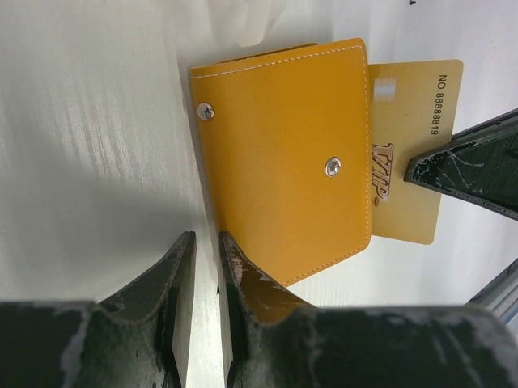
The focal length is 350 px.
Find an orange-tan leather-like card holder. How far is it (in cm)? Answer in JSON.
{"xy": [287, 99], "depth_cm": 13.8}
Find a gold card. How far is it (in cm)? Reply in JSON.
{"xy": [413, 86], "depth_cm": 14.8}
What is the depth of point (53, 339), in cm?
3.1
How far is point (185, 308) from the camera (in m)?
0.11
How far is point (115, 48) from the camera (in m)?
0.12
